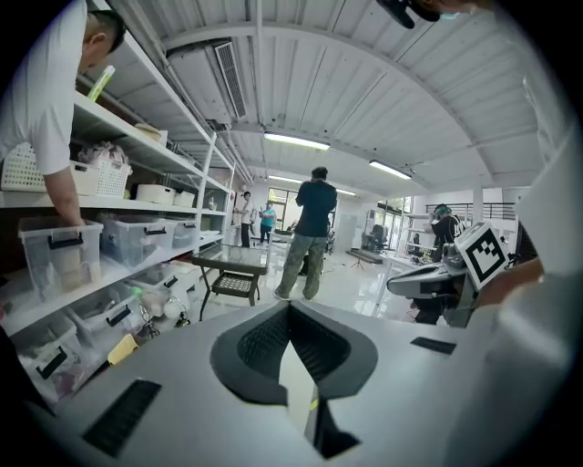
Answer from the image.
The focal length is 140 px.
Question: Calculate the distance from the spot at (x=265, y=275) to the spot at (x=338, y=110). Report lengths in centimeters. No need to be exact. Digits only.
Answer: 310

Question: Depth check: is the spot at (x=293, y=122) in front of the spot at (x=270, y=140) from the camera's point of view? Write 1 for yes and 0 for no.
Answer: 1

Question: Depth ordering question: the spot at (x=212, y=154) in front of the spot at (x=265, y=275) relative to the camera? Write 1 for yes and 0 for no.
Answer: 1

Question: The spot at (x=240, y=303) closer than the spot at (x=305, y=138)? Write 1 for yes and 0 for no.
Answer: 1

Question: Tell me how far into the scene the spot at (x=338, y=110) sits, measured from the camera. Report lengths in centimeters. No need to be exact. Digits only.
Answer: 169

